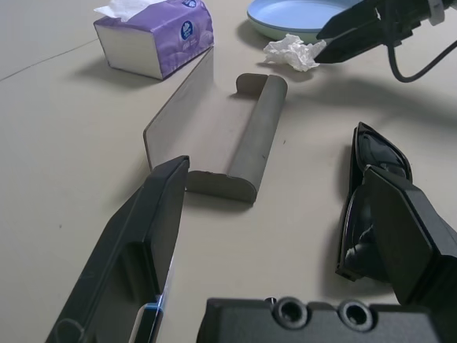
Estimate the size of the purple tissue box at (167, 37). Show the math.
Real size ≈ 15.0 cm
Edge pixels: (105, 56), (212, 25)
Size in the image = √((212 − 105)² + (56 − 25)²) = 111 px
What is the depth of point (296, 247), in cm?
21.4
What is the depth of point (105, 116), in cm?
33.5
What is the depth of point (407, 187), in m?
0.102
